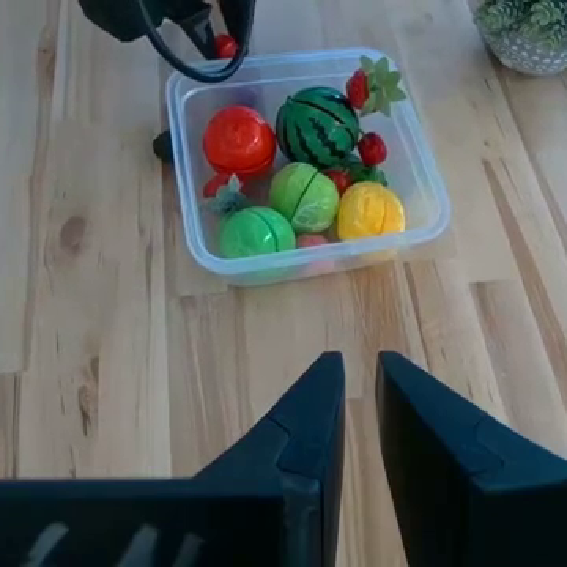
the striped watermelon span across: 6.3 centimeters
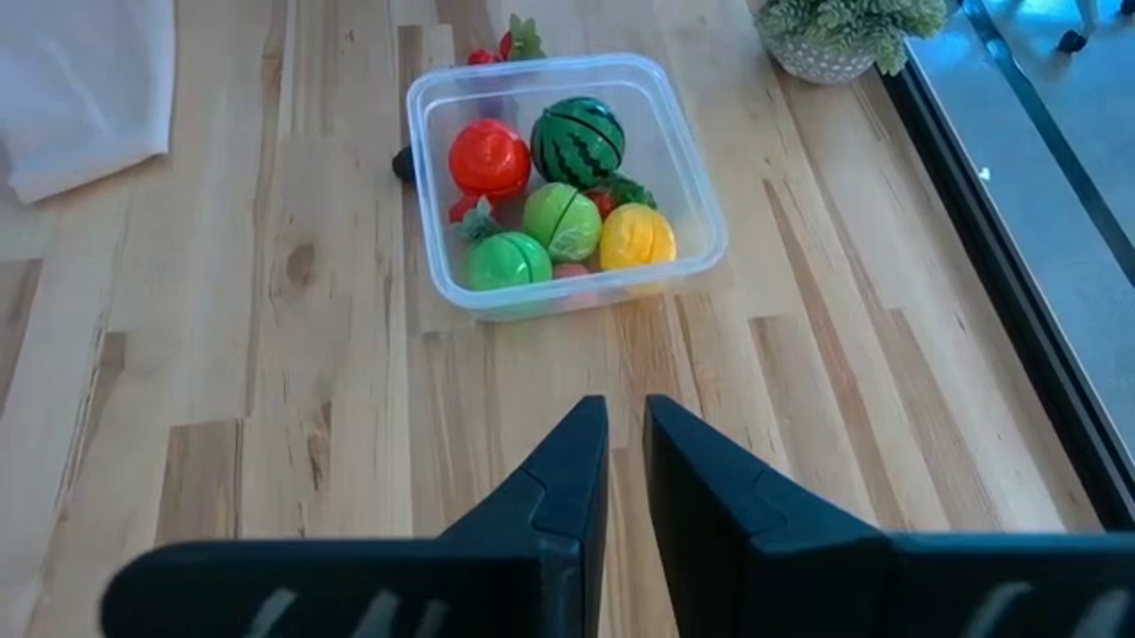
the striped watermelon ball span across: 6.3 centimeters
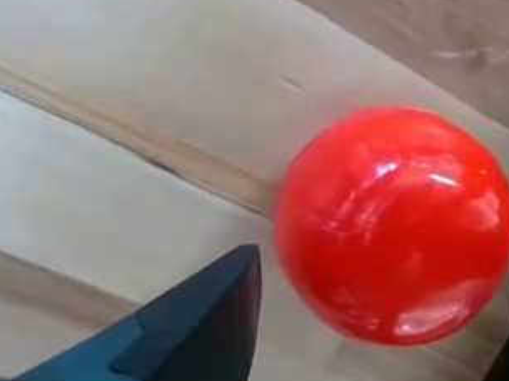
the red ball span across: 5.0 centimeters
